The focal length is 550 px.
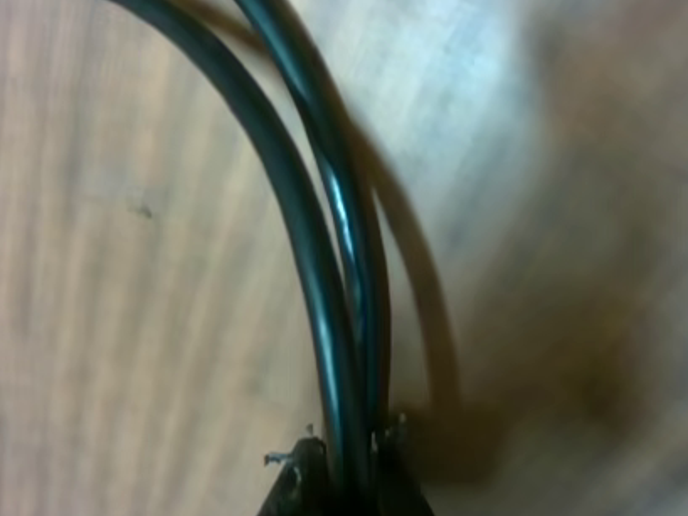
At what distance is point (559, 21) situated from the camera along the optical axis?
6.6cm

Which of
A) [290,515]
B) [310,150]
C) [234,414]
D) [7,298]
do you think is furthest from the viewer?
[7,298]

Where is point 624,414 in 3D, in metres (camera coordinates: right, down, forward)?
(0.040, 0.022, 0.076)

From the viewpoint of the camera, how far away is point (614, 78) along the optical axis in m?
0.066

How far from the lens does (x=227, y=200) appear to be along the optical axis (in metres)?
0.095

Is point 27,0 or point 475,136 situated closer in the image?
point 475,136

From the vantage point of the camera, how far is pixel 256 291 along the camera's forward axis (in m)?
0.098

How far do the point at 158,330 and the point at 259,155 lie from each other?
0.047 metres

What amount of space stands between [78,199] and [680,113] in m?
0.104

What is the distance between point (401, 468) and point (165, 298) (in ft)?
0.186

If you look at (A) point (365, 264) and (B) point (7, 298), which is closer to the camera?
(A) point (365, 264)

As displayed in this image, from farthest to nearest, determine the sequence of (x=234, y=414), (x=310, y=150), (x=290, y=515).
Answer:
(x=234, y=414)
(x=310, y=150)
(x=290, y=515)

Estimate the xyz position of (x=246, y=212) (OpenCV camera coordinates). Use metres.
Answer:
(-0.017, -0.008, 0.094)

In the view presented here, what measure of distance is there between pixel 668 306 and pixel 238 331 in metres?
0.070

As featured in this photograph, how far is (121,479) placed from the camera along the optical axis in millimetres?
130

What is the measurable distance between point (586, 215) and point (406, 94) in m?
0.030

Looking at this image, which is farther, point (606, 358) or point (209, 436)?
point (209, 436)

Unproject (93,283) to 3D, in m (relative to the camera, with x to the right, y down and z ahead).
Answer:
(-0.052, 0.005, 0.115)

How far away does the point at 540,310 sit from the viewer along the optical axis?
77 mm

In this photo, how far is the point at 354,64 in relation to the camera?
79 millimetres

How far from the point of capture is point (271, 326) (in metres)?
0.098

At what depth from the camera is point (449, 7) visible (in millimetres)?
71

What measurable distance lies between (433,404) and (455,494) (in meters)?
0.018
